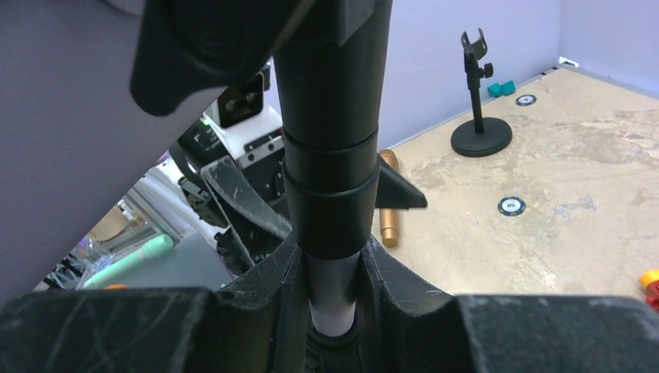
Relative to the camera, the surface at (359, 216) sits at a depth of 9.8cm.
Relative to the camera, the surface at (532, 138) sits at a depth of 62.7cm.
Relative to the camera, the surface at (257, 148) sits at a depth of 27.4cm.
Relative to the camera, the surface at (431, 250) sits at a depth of 53.3cm.
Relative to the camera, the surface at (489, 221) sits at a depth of 53.0cm.
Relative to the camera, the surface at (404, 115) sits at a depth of 80.5cm.
